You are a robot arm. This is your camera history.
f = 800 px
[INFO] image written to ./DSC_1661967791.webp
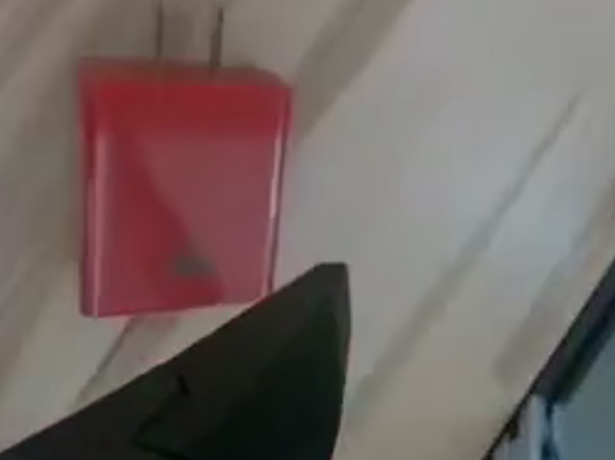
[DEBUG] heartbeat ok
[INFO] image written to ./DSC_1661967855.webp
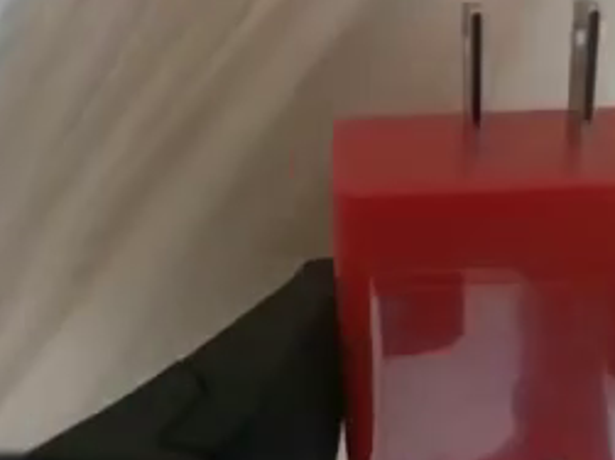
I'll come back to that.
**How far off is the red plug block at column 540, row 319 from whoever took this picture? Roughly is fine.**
around 8 cm

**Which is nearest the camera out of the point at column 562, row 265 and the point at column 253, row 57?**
the point at column 562, row 265

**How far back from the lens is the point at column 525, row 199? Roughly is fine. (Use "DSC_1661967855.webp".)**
around 8 cm

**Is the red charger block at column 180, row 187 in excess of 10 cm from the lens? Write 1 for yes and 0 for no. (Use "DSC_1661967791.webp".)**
1

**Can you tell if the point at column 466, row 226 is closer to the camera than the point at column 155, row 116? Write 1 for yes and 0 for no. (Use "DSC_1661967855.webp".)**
1

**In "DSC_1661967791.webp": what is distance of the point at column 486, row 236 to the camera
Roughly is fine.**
around 26 cm

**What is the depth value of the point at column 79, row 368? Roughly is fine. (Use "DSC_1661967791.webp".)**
around 23 cm

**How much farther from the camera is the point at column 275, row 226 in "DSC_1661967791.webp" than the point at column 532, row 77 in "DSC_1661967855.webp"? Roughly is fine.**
8 cm

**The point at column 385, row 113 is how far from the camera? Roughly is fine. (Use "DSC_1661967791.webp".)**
around 23 cm

